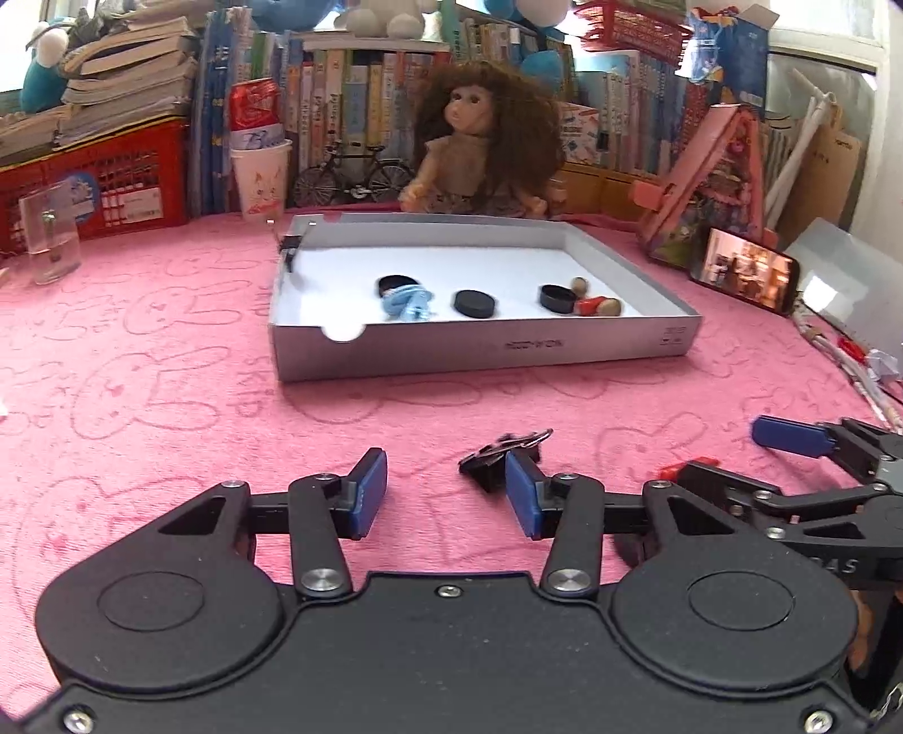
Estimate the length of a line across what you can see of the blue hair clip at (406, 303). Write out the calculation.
Physical size ≈ 3.2 cm
Edge pixels: (381, 303), (428, 303)
Apparent size = 428 − 381 = 47 px
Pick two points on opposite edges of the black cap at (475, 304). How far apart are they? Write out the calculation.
Physical size ≈ 3.1 cm
Edge pixels: (453, 301), (495, 307)
Apparent size = √((495 − 453)² + (307 − 301)²) = 42 px
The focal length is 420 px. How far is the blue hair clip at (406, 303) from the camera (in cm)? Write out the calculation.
Distance from the camera = focal length × physical size / apparent size = 420 × 3.2 / 47 = 28.6 cm
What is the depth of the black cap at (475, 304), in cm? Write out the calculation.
Distance from the camera = focal length × physical size / apparent size = 420 × 3.1 / 42 = 31.0 cm
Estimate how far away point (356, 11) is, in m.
0.458
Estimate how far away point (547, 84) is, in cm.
52.7
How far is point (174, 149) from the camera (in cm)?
40.9
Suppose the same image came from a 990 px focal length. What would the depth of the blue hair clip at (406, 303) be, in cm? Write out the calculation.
Distance from the camera = focal length × physical size / apparent size = 990 × 3.2 / 47 = 67.4 cm
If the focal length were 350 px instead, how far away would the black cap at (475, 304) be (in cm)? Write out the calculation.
Distance from the camera = focal length × physical size / apparent size = 350 × 3.1 / 42 = 25.8 cm
